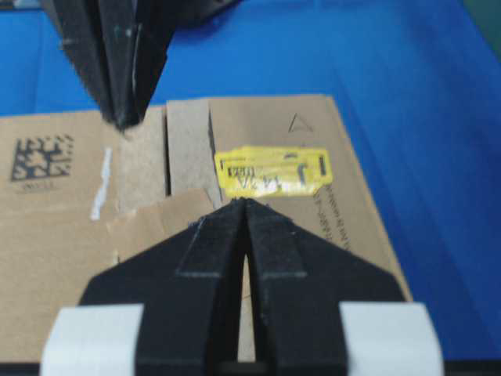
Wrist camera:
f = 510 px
Measured along its longest side, the yellow sticker is about 2in.
The distance between the camera and the torn white strip seen at x=99, y=200 comes out to 10in.
